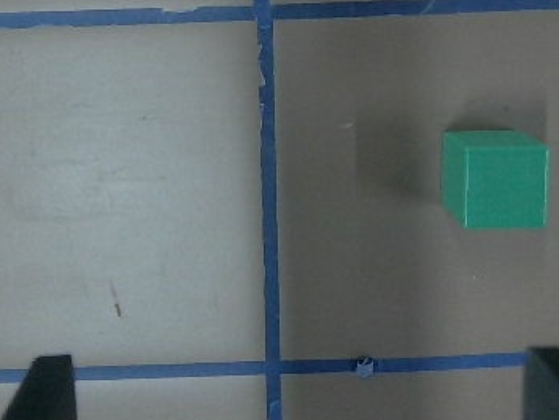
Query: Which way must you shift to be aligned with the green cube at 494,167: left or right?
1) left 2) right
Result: 2
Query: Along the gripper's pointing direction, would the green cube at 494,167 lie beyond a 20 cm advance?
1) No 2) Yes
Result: 2
